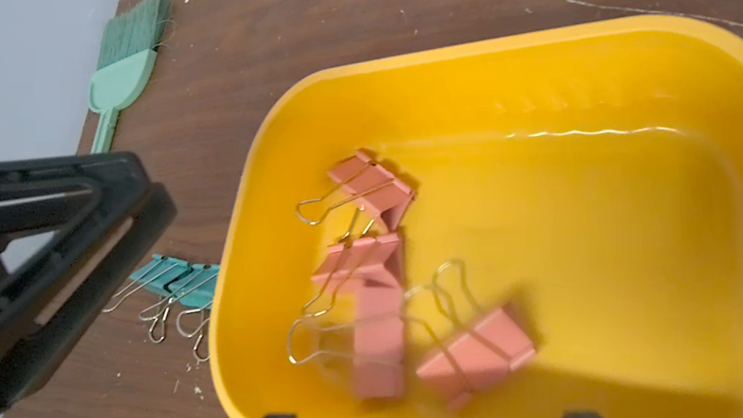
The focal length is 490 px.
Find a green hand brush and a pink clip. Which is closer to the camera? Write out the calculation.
Green hand brush: pixel (134, 29), depth ≈ 56.2 cm
Pink clip: pixel (490, 347), depth ≈ 22.3 cm
Depths: 22.3 < 56.2
Closer to the camera: pink clip
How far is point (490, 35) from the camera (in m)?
0.296
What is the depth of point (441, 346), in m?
0.229
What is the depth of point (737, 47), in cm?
15.5
